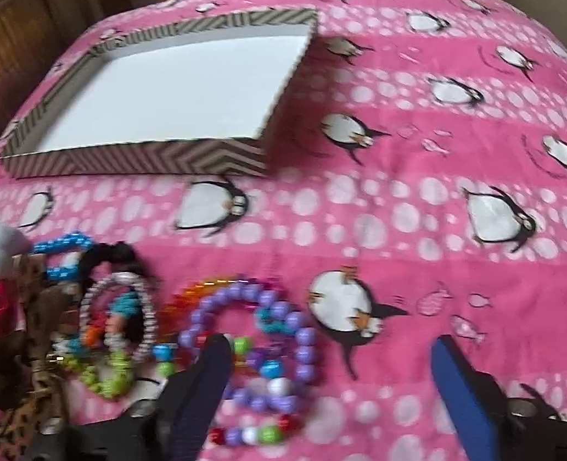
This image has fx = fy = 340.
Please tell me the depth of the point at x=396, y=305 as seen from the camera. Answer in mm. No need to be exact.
168 mm
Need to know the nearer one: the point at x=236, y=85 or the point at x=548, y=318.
the point at x=548, y=318
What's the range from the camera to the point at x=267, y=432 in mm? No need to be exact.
137 mm
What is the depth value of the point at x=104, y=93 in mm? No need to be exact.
351 mm
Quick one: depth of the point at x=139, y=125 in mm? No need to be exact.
293 mm
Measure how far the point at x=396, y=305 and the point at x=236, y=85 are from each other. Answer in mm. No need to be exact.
244 mm
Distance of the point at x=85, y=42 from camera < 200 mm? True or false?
false
